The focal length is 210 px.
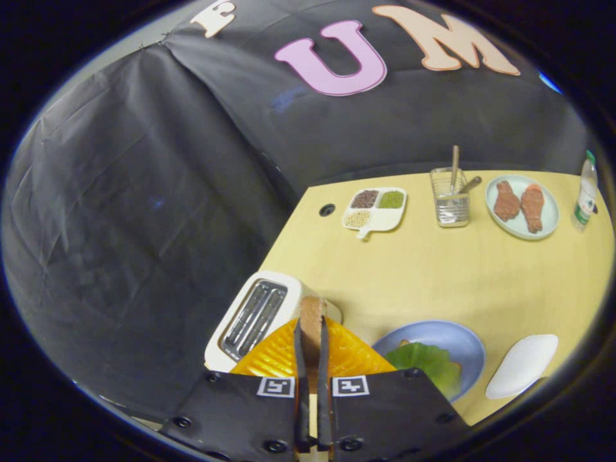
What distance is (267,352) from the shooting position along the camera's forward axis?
9.1cm

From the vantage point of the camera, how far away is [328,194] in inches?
27.21

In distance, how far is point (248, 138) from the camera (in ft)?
2.495

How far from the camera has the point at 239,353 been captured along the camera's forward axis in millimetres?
223

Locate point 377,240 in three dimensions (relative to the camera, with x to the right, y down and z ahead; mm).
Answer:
(159, 25, 462)

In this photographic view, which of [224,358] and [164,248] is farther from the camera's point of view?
[164,248]

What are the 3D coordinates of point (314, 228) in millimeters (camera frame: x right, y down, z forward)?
(19, -10, 607)

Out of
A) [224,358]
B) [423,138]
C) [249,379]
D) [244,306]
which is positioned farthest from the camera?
[423,138]

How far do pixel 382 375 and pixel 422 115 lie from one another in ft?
2.143

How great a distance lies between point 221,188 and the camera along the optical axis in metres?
0.717

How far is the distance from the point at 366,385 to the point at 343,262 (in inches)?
16.38

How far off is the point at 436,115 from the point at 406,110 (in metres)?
0.088

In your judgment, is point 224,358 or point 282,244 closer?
point 224,358

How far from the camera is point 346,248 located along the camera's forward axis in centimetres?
49.5

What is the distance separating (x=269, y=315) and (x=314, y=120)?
65.4cm

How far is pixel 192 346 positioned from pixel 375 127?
3.525 ft

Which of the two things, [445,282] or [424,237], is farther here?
[424,237]

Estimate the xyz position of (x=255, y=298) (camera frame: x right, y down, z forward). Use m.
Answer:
(-0.081, 0.117, 0.297)

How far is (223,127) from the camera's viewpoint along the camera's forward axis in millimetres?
690

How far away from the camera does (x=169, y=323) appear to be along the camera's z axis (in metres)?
0.549

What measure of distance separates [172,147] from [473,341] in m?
0.971

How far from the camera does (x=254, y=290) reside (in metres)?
0.311

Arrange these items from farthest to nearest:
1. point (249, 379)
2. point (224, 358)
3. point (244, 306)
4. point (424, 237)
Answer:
point (424, 237), point (244, 306), point (224, 358), point (249, 379)
